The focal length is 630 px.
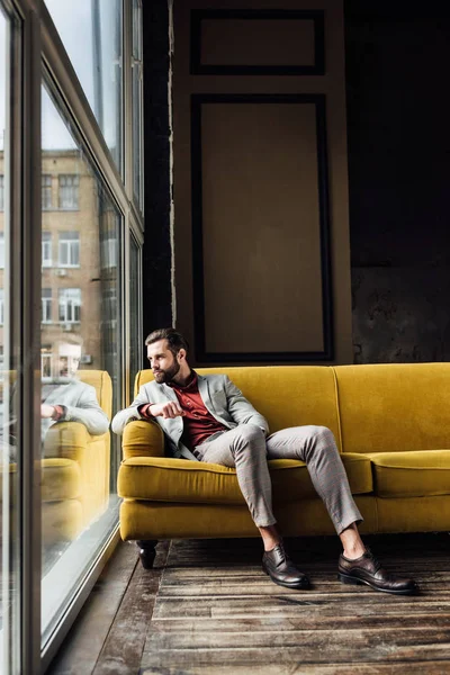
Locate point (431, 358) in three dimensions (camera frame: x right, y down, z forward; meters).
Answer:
(1.75, 0.18, 5.33)

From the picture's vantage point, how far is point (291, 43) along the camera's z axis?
4.73m

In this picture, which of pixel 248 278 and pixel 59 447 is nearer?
pixel 59 447

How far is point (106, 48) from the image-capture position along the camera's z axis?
9.79 ft

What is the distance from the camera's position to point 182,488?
255 centimetres

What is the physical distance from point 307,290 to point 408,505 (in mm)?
2207

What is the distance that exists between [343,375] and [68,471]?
1.75 m

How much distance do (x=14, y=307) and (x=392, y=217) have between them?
4.52 metres

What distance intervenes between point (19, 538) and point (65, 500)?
22.4 inches

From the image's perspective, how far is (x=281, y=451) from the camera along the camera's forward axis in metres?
2.64

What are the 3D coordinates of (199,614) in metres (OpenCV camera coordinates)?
(-0.08, 0.90, 2.05)

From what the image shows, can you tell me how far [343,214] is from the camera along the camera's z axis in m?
4.66

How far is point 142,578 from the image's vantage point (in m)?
2.46

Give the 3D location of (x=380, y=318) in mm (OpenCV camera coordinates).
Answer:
(1325, -158, 5355)

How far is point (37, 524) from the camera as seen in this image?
162 centimetres

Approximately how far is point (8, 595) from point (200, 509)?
1195mm

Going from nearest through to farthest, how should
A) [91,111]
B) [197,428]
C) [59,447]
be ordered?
[59,447], [91,111], [197,428]

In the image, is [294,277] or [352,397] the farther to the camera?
[294,277]

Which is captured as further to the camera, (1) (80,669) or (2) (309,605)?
(2) (309,605)

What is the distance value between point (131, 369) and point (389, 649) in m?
2.49

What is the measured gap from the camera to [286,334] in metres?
4.61

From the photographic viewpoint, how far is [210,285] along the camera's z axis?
15.0ft

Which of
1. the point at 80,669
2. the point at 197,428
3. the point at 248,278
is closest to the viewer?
the point at 80,669
